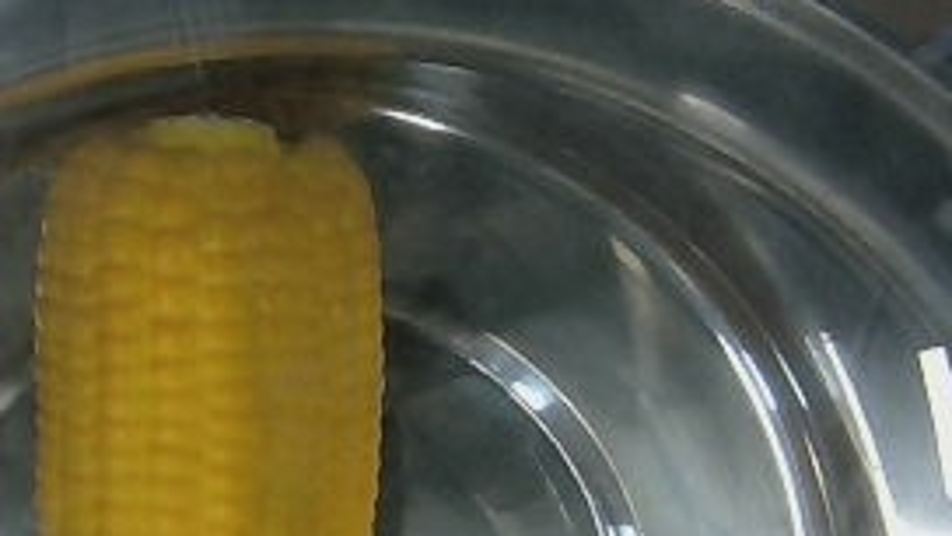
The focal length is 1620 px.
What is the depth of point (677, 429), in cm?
27.6
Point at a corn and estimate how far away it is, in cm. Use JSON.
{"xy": [197, 422], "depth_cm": 22.3}
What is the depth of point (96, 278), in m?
0.224
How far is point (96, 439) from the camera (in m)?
0.228
